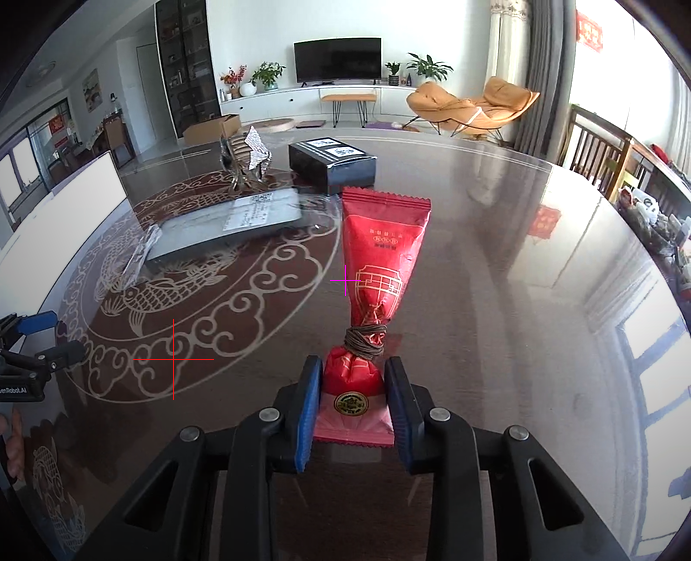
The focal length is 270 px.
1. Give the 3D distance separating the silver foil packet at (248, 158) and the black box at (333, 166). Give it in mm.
They're about 91 millimeters apart.
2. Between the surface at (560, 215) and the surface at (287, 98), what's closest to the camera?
The surface at (560, 215) is closest.
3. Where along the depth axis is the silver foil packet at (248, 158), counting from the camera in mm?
237 millimeters.
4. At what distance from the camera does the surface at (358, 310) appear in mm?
Depth: 116 millimeters.
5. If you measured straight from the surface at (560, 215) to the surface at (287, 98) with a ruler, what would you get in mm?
Close to 2869 millimeters.
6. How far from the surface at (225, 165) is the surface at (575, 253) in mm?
388 millimeters
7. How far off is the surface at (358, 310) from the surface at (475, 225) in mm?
They're about 178 millimeters apart.
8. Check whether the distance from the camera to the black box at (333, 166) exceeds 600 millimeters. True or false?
False
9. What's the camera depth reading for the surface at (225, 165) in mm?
Estimated at 239 millimeters.
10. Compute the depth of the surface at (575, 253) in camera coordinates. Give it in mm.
About 205 millimeters from the camera.
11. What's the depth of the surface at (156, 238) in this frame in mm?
The camera is 216 millimeters from the surface at (156, 238).
